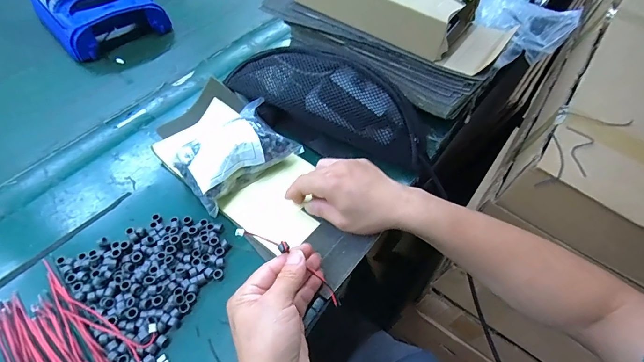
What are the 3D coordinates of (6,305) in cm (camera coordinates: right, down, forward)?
(-30.3, 12.0, 33.0)

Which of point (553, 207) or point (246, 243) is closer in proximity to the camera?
point (246, 243)

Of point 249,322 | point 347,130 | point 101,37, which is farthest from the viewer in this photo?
point 101,37

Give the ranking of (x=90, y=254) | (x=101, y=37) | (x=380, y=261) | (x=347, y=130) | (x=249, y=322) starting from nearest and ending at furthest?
(x=249, y=322), (x=90, y=254), (x=347, y=130), (x=101, y=37), (x=380, y=261)

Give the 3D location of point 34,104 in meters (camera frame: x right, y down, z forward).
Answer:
(-0.419, -0.112, 0.503)

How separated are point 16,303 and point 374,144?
1.359 ft

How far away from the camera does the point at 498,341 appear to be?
623mm

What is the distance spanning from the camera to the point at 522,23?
58.9 cm

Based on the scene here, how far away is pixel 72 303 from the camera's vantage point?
0.333m

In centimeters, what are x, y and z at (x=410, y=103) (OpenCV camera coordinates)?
(12.5, -10.9, 48.5)

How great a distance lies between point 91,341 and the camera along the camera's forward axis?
1.032ft

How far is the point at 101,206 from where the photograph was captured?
40.0 cm

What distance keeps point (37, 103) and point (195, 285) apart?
39.6cm

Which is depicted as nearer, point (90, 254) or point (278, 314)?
point (278, 314)

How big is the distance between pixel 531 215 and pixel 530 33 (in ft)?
1.029

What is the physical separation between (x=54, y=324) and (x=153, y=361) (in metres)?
0.106

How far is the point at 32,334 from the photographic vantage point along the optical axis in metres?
0.317

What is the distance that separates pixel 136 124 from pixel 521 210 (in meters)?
0.565

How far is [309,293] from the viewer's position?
336 mm

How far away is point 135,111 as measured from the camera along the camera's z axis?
0.495 m

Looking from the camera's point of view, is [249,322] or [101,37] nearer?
[249,322]

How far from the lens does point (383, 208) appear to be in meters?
0.330

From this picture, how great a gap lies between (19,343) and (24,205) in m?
0.161
